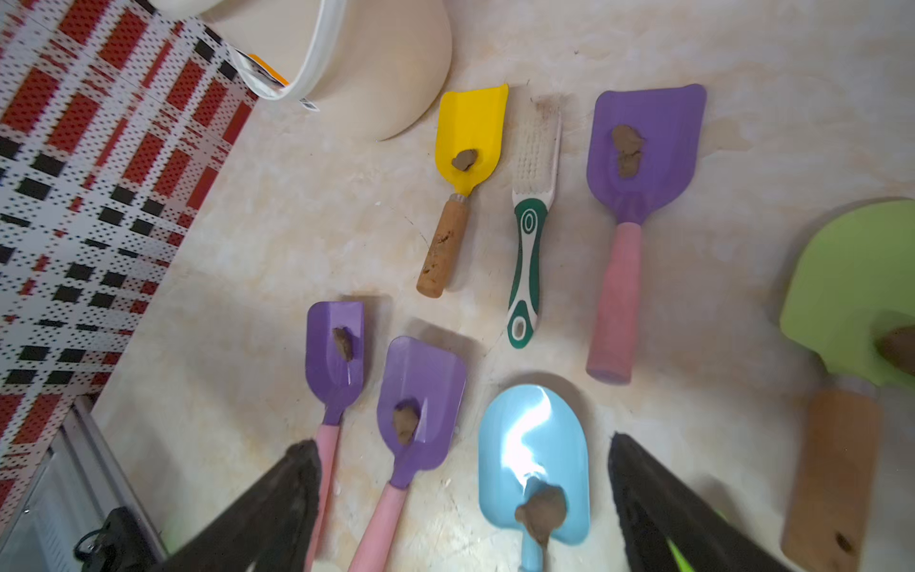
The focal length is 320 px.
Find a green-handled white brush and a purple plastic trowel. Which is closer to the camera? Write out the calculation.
Green-handled white brush: at (541, 117), depth ~ 28.9 cm
Purple plastic trowel: at (662, 114), depth ~ 23.1 cm
Comparison: 23.1 < 28.9
Closer: purple plastic trowel
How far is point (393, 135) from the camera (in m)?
0.349
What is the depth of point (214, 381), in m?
0.371
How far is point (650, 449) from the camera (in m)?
0.197
